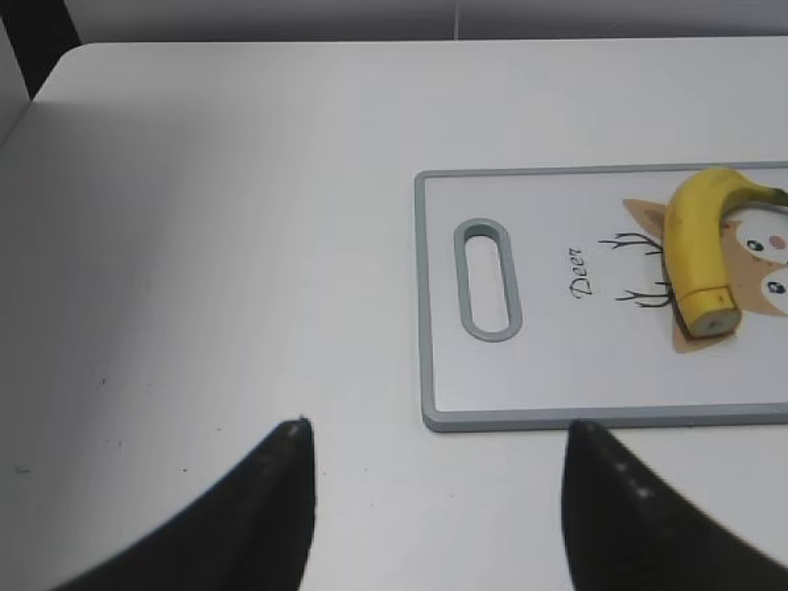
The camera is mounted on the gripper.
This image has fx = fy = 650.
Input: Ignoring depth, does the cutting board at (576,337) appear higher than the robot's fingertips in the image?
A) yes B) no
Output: A
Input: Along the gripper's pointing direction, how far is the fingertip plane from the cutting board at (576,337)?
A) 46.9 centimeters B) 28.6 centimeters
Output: B
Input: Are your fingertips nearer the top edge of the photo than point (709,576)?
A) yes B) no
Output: A
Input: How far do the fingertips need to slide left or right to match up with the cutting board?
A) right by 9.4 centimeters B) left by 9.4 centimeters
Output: A
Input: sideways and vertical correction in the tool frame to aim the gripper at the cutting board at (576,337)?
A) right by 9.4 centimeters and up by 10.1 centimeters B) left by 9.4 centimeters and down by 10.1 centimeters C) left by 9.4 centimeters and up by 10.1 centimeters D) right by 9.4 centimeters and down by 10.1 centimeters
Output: D
